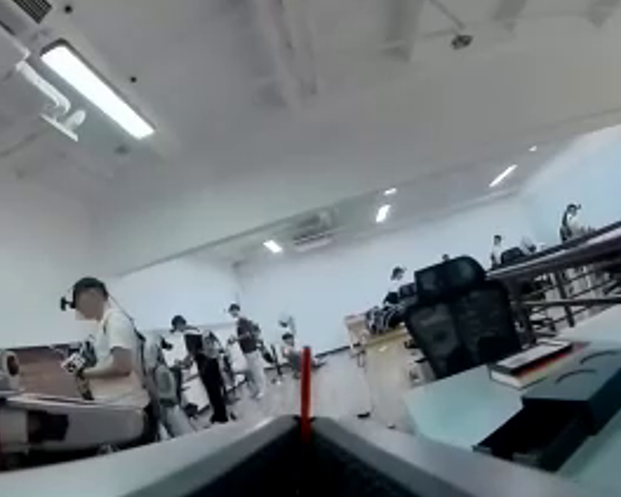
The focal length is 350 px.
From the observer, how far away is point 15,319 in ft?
8.456

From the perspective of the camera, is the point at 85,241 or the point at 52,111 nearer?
the point at 52,111

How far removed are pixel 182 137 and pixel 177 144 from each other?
0.096 m

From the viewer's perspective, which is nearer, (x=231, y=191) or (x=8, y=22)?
(x=8, y=22)

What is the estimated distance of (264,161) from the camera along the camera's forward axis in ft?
12.305

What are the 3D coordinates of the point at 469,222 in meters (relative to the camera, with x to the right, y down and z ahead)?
(2.392, -0.387, 5.072)

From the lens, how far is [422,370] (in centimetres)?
383.2

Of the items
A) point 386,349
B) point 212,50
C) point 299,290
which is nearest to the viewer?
point 212,50

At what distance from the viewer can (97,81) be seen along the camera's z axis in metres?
1.923

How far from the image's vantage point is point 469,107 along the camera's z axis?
11.848ft

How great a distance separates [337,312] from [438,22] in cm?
387.1

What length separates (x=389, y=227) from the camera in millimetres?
5167

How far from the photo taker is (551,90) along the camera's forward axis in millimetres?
3520

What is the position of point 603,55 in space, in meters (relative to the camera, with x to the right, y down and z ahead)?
(3.790, -2.481, 3.457)

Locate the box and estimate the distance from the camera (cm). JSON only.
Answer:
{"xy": [568, 394], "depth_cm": 52.0}

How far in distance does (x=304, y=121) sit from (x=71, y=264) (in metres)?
3.002

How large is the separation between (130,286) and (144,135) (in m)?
2.032

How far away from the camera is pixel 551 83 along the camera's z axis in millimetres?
3531
